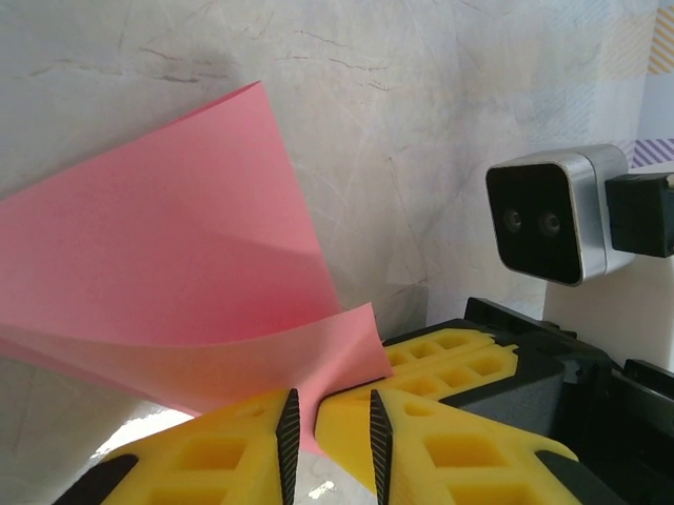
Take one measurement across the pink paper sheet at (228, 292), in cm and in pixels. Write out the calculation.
Physical size: about 7.2 cm
Edge pixels: (63, 372), (319, 249)
Apparent size = sqrt((319 - 63)^2 + (372 - 249)^2) = 284 px
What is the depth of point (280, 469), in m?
0.076
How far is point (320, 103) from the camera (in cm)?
12.2
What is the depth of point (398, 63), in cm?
14.5
